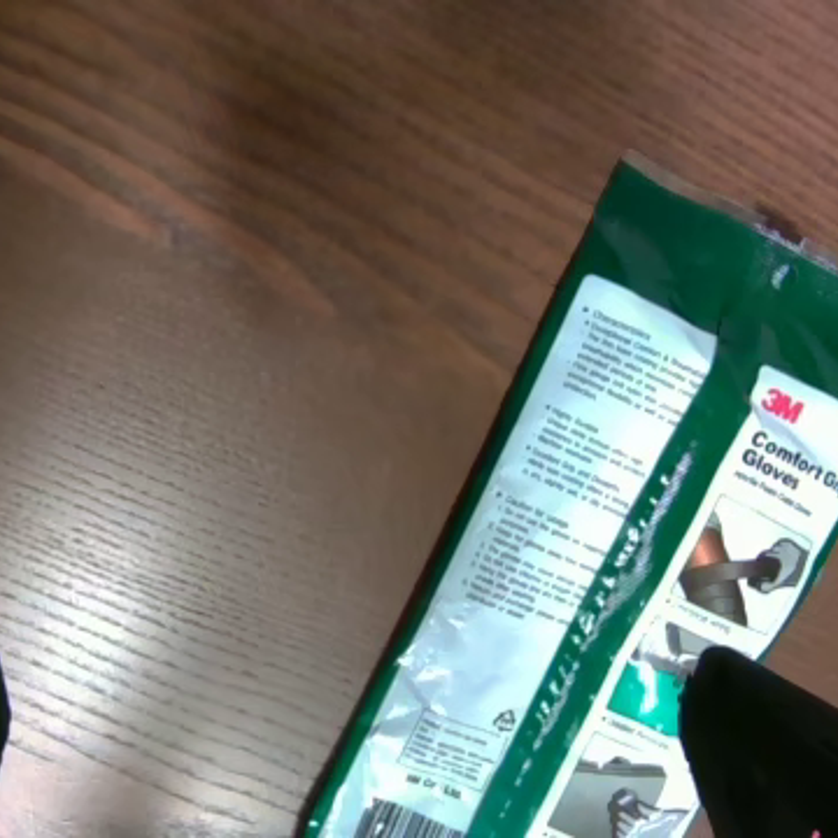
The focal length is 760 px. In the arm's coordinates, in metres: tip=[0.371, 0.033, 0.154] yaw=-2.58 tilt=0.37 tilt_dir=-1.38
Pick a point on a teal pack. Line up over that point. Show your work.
Teal pack: at (722, 375)
Going straight down, the gripper lands at: (268, 469)
Error right in the picture ~ 0.153 m
Error up in the picture ~ 0.033 m
Picture right, in the arm's axes = (cos(yaw), sin(yaw)) = (cos(-2.58), sin(-2.58)) = (-0.846, -0.533)
Picture up, in the arm's axes = (-sin(yaw), cos(yaw)) = (0.533, -0.846)
Move = error right * picture right + error up * picture up = 0.153 * (-0.846, -0.533) + 0.033 * (0.533, -0.846) = (-0.112, -0.109) m
New position = tip + move = (0.371, 0.033) + (-0.112, -0.109) = (0.259, -0.076) m
Length of the move = sqrt((-0.112)**2 + (-0.109)**2) = 0.156 m
Already lined up (within 0.02 m)? 0.156 >= 0.02, so no
